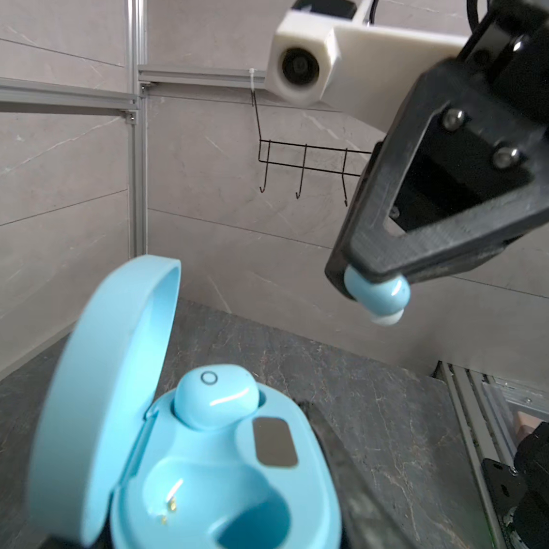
Measured against the light blue earbud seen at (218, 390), the lid falls to the left in the image.
The answer for where the lid is vertically in the image relative to the light blue charging case seen at (186, 490) is up.
From the camera's view, relative to the light blue charging case seen at (186, 490), the lid is on the left.
